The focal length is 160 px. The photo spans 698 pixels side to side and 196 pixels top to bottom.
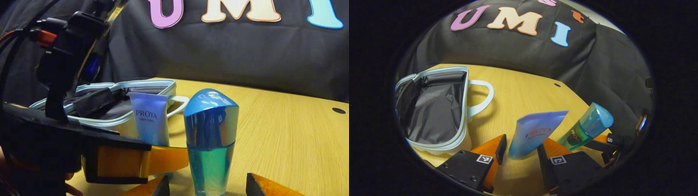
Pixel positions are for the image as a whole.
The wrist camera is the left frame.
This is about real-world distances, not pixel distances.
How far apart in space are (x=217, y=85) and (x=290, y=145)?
0.504 m

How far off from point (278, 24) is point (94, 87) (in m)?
0.817

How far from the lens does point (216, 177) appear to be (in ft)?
0.375

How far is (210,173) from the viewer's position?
0.113 meters

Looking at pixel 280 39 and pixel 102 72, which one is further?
pixel 102 72

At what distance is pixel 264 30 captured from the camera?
52.9 centimetres

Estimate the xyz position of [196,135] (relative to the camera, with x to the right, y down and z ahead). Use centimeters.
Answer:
(1.4, 2.9, 10.5)

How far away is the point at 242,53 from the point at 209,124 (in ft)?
2.093

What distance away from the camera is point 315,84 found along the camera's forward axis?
454mm

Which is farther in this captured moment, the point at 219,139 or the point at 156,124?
the point at 156,124

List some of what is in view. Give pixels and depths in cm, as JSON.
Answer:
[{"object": "table", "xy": [309, 139], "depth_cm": 21.7}, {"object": "suitcase", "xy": [147, 87], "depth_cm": 51.6}, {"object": "tube", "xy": [150, 118], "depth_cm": 16.4}, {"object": "teal bottle", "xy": [210, 145], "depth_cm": 10.3}]

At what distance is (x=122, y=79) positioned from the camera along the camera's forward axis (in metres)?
1.128

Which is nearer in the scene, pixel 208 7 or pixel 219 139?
pixel 219 139

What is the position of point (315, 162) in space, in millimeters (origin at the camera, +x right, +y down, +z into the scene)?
(226, 118, 157)

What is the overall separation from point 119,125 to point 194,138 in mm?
169

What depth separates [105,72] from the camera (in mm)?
1137

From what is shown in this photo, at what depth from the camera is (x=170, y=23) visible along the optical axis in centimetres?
76.9

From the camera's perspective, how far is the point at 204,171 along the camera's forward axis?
0.114 metres
